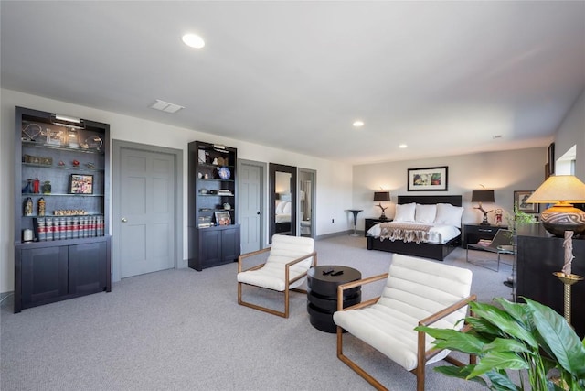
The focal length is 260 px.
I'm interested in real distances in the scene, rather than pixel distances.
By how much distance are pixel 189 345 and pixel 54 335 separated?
4.42 feet

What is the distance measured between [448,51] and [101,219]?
14.9ft

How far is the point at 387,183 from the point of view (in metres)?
8.62

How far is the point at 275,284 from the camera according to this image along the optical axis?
2.88 metres

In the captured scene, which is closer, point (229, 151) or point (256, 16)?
point (256, 16)

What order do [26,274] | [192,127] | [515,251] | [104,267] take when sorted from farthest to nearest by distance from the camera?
[192,127] > [104,267] > [26,274] > [515,251]

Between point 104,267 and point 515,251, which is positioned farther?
point 104,267

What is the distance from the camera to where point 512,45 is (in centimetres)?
213

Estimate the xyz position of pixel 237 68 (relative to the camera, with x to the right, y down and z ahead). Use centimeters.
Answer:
(-55, -126, 258)

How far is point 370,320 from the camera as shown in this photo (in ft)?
6.40

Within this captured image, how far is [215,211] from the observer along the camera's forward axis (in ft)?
17.0

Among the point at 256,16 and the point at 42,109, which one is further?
the point at 42,109

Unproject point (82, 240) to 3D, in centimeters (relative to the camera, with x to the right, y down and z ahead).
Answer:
(-272, 58, 337)

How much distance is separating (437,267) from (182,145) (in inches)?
174

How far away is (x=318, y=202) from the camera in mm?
7965

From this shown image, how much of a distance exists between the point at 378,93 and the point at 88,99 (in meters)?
3.73

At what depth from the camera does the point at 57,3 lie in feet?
5.73

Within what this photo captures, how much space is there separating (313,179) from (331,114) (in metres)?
4.04

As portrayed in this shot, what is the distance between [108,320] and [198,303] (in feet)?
3.01

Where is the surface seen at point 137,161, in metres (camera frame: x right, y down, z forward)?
(-2.56, -0.56, 4.30)

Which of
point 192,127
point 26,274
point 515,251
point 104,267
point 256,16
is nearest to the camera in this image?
point 256,16

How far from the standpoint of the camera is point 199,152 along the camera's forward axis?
16.0 ft

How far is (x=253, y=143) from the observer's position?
6.01 m
